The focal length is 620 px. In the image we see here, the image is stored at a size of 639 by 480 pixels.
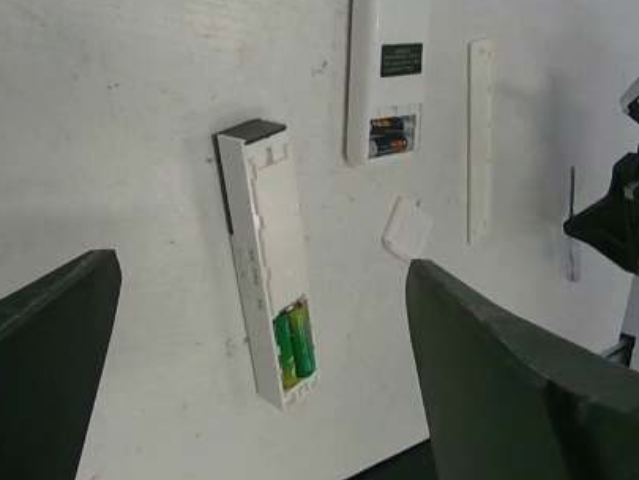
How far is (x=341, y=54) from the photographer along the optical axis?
0.326 metres

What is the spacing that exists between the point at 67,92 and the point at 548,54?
404 mm

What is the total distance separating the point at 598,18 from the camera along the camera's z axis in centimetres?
55.4

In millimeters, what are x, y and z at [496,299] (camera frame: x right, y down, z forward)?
(148, 49, 538)

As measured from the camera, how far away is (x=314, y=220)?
0.343 m

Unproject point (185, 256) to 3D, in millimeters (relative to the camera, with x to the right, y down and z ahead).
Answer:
(-62, 7, 284)

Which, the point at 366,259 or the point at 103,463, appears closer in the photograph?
the point at 103,463

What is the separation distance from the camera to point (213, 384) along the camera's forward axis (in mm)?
318

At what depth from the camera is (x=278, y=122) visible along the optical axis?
30.4 cm

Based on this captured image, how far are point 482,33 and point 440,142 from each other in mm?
82

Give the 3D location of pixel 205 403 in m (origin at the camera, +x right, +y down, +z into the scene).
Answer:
(-0.058, 0.083, 0.318)

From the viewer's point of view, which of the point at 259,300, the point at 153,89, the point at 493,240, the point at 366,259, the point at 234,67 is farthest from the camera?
the point at 493,240

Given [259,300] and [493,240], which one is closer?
[259,300]

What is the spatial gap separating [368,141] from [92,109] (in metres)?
0.153

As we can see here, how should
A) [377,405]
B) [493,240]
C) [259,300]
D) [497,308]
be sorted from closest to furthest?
[497,308], [259,300], [377,405], [493,240]

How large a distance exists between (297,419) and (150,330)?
0.133m

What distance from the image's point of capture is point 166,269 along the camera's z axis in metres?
0.277

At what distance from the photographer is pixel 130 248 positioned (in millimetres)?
261

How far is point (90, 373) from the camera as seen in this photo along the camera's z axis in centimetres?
13.0

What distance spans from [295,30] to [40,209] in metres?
0.149

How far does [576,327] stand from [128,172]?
0.593 metres

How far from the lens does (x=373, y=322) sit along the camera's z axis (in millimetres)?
411

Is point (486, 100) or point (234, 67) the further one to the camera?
point (486, 100)
